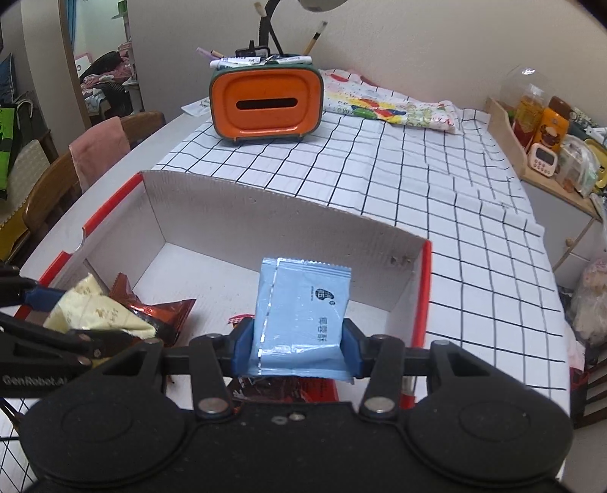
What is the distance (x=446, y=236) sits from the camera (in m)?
0.343

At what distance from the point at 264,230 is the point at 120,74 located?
11.446 feet

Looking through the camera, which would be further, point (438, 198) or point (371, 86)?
point (371, 86)

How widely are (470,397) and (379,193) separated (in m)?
0.371

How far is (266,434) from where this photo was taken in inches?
1.90

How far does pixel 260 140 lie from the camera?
477 mm

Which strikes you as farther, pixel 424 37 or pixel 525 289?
pixel 424 37

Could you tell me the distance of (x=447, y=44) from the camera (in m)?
0.521

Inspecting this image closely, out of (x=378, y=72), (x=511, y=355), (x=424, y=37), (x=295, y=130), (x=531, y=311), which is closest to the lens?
(x=511, y=355)

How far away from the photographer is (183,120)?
21.93 inches

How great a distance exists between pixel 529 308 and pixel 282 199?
332mm

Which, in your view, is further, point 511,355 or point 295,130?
point 295,130

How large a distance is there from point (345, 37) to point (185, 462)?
0.886 m

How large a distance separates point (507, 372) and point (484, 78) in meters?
0.763

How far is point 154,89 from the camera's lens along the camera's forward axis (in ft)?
2.833

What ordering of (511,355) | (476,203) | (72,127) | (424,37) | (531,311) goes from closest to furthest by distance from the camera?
(511,355), (531,311), (476,203), (424,37), (72,127)

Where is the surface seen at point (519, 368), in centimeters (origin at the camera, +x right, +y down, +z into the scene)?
(24.2, 12.1, 22.3)

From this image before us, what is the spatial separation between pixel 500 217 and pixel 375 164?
0.230 metres

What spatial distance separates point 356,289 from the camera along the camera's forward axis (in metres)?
0.260

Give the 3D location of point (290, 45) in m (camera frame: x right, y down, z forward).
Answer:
(-0.026, -0.637, 0.672)

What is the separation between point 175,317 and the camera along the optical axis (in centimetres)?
22.0

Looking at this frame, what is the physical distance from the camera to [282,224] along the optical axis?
235mm

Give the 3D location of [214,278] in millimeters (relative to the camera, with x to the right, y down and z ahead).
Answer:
(-89, 21, 289)
